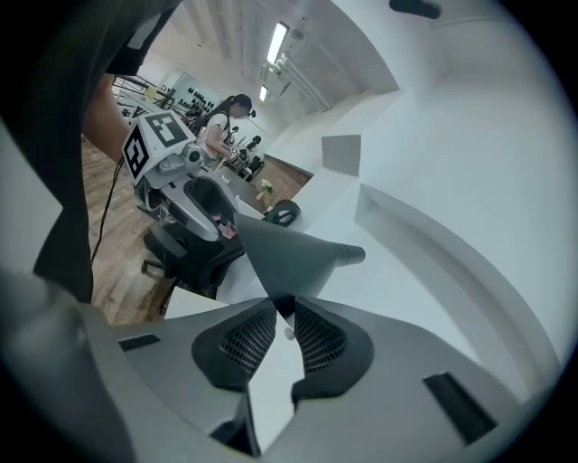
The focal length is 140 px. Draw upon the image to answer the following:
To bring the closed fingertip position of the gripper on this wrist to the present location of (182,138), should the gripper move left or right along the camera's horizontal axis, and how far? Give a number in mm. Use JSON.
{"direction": "left", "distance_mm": 141}

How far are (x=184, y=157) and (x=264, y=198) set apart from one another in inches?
73.90

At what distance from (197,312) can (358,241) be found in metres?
0.748

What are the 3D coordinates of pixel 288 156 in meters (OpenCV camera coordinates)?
(0.001, -1.191, 2.061)

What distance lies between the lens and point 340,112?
5.154 ft

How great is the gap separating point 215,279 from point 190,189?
2.793 ft

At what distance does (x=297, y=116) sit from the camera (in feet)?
13.027

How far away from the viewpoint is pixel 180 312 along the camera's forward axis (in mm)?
314

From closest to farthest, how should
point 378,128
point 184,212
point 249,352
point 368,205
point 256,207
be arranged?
point 249,352 < point 184,212 < point 378,128 < point 368,205 < point 256,207

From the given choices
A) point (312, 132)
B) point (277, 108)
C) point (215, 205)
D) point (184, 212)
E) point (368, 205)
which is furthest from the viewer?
point (277, 108)

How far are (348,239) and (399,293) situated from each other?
37.0 cm

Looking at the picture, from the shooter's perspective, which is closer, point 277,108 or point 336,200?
point 336,200

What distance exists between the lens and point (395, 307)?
39.0 centimetres

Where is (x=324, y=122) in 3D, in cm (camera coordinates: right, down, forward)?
(57.4, -170.9, 180.1)

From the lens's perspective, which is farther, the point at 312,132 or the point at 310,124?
the point at 310,124

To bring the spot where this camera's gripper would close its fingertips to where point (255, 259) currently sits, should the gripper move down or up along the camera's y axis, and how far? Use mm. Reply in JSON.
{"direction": "up", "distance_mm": 29}

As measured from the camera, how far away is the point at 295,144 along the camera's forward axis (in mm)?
2224

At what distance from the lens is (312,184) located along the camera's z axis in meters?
0.906

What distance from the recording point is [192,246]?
84.4 cm

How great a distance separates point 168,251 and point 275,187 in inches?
70.87

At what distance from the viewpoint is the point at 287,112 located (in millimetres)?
4129

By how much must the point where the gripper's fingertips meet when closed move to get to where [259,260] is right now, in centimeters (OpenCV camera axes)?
(-1.7, -2.7, 0.4)

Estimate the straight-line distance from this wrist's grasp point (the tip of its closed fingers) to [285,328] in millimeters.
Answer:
598

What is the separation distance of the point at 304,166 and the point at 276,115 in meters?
5.075

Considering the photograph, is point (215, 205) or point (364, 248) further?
point (364, 248)

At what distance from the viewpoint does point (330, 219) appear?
27.24 inches

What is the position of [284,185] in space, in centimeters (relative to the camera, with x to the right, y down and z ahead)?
(-5.1, -62.8, 187.7)
